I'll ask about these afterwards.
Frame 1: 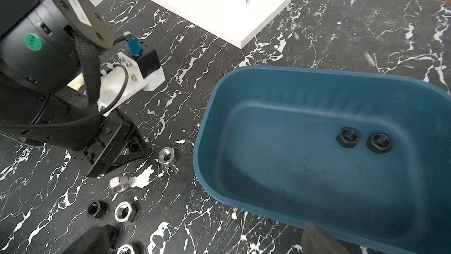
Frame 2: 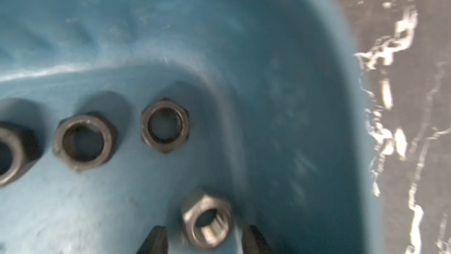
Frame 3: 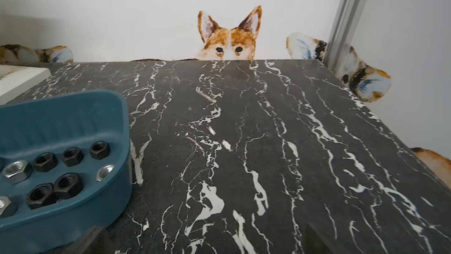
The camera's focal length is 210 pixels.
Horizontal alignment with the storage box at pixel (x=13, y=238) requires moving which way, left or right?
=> left
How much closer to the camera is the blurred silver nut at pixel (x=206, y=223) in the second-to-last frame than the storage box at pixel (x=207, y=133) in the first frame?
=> 14.2 cm
